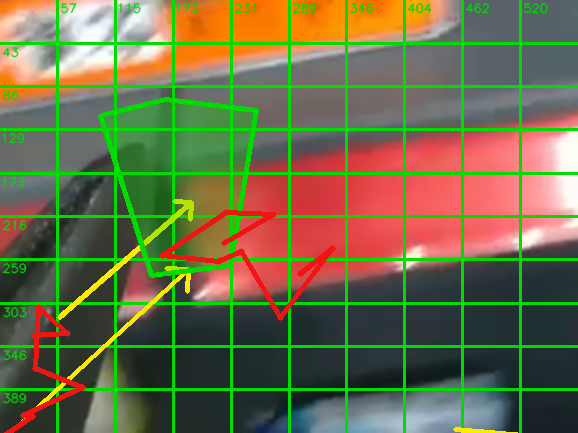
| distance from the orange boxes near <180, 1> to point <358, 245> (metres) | 0.103 |
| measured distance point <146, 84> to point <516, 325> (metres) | 0.511 |
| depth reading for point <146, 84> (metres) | 0.281 |
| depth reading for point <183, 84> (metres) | 0.278 |
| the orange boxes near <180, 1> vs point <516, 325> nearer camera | orange boxes near <180, 1> |
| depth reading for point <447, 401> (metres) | 0.604 |
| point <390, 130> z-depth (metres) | 0.239 |
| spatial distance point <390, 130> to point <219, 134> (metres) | 0.056 |
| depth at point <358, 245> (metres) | 0.249 |
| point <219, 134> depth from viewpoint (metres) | 0.249 |
